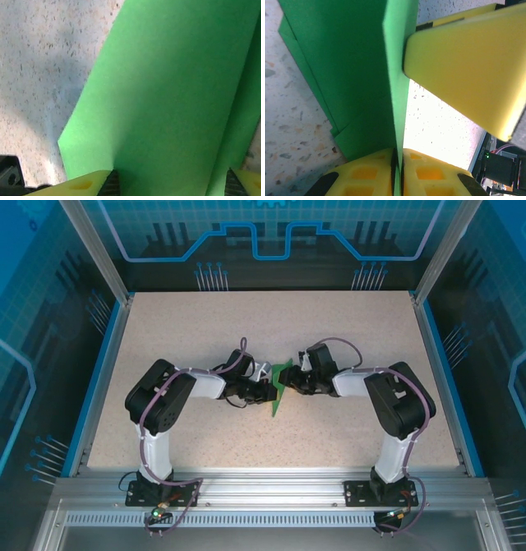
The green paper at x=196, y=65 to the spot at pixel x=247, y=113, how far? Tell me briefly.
Best guess: 2.2 cm.
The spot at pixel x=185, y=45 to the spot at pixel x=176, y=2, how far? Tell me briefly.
Best guess: 1.2 cm.
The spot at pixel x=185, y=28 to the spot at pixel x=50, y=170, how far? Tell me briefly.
Best guess: 18.5 cm.
